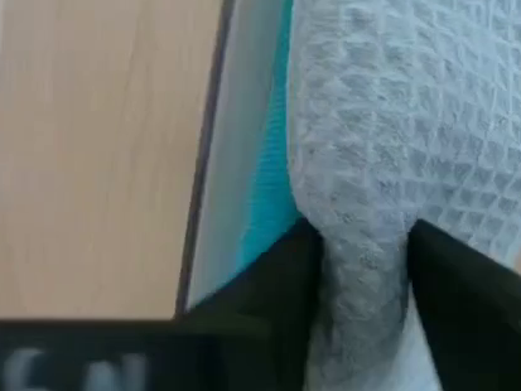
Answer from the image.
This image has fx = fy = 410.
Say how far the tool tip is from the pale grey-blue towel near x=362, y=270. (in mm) Roughly 19 mm
